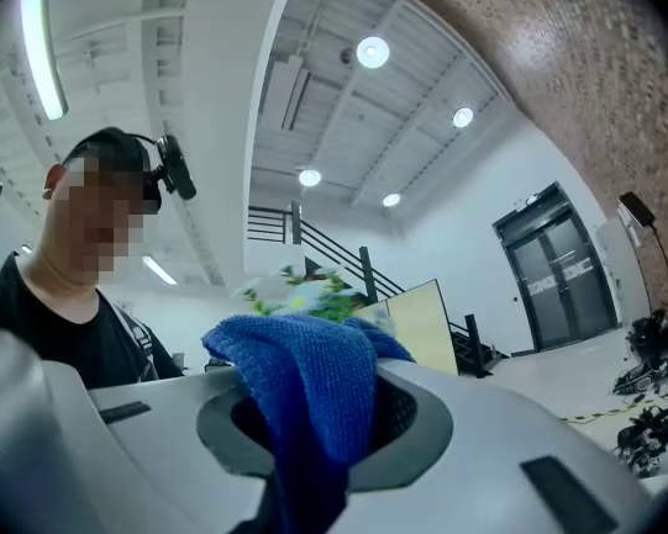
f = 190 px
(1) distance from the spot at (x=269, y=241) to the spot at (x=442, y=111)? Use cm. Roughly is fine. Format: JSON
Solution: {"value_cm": 527}
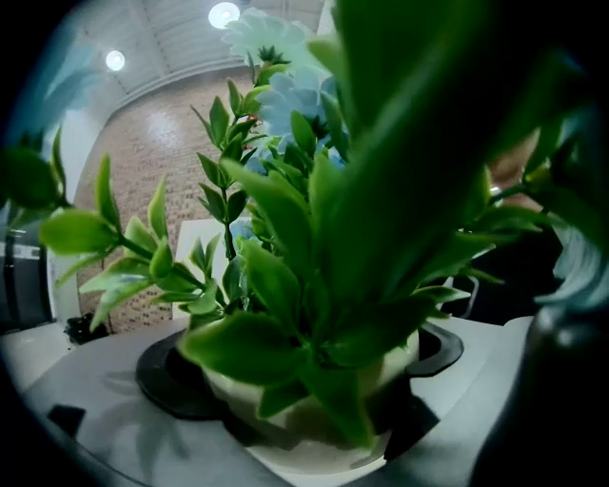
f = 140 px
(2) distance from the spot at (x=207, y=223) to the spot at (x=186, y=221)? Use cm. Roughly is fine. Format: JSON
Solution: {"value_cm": 28}
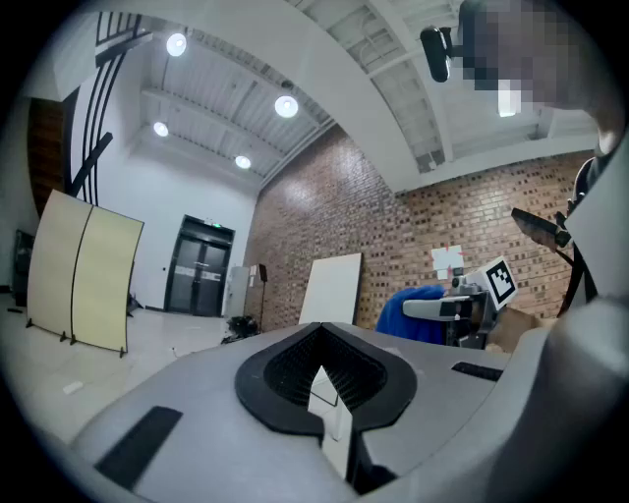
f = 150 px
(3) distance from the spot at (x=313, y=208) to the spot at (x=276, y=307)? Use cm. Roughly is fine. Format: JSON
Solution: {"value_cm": 218}
